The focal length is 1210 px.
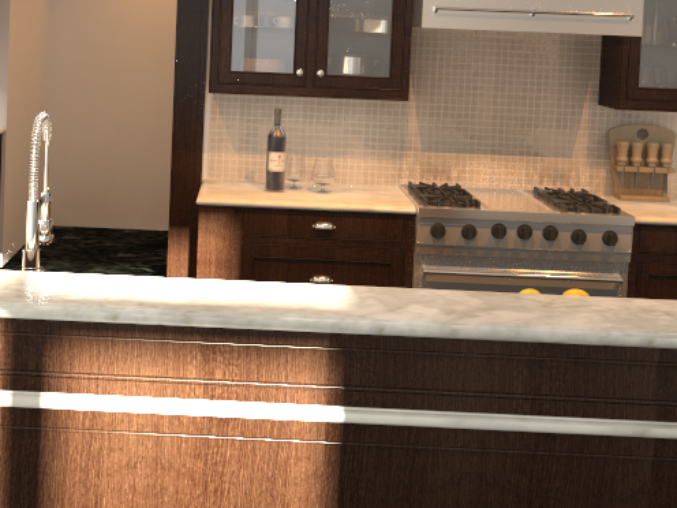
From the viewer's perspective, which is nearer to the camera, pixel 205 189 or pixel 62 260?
pixel 205 189

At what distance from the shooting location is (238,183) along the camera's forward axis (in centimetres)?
564

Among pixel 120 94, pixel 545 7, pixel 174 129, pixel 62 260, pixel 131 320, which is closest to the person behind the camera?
pixel 131 320

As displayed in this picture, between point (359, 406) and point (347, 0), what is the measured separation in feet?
10.3

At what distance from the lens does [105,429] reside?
8.29ft

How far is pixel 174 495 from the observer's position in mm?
2574

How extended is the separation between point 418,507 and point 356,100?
11.0ft

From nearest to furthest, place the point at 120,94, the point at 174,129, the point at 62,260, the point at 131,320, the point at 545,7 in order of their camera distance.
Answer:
the point at 131,320 → the point at 545,7 → the point at 174,129 → the point at 62,260 → the point at 120,94

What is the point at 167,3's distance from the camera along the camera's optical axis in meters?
9.01

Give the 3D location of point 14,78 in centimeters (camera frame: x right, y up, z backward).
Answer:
(-214, 114, -774)

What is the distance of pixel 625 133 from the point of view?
579 cm

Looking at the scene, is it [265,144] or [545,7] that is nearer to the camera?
[545,7]

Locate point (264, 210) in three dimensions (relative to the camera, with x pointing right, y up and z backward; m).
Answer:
(-0.32, 0.18, -5.19)

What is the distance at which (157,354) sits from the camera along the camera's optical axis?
251 centimetres

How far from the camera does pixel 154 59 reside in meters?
9.09

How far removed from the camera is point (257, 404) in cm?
253

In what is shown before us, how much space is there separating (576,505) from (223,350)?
0.79m

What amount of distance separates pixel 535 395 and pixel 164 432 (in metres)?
0.76

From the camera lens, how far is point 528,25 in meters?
5.12

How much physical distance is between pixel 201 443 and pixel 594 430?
80 cm

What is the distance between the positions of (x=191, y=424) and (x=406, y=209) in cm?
280

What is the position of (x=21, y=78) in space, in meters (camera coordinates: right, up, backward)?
(-2.15, 1.17, -7.98)

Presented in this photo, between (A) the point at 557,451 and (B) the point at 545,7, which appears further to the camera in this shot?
(B) the point at 545,7
